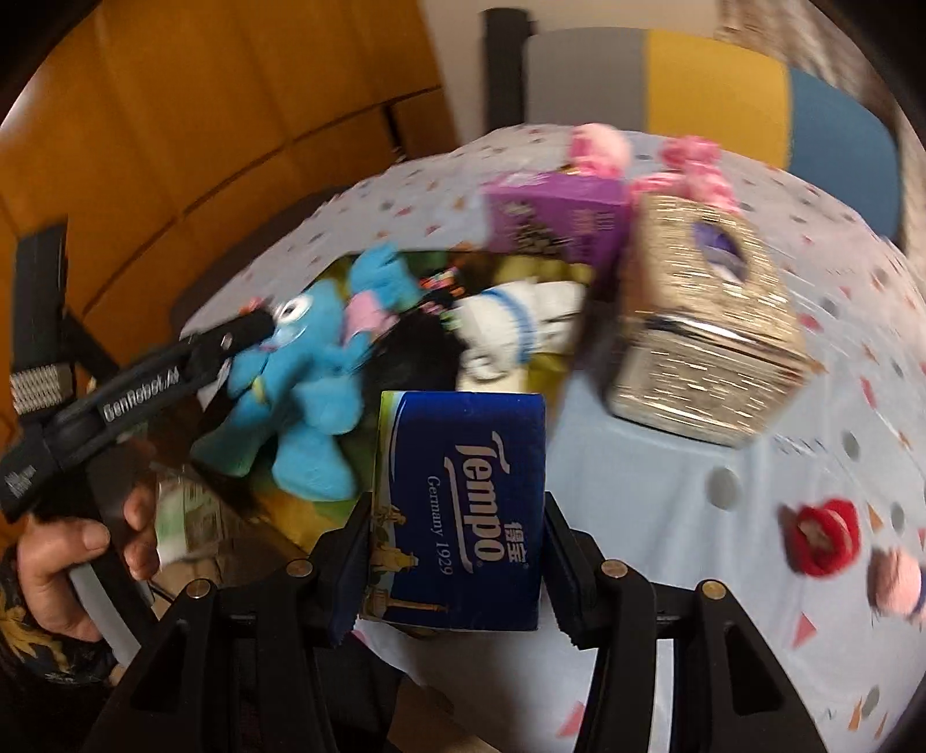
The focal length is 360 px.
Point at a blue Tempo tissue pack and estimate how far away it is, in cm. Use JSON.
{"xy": [463, 510], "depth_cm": 9.5}
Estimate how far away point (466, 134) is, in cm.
121.7
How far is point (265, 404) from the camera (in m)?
0.24
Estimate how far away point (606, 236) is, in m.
0.24
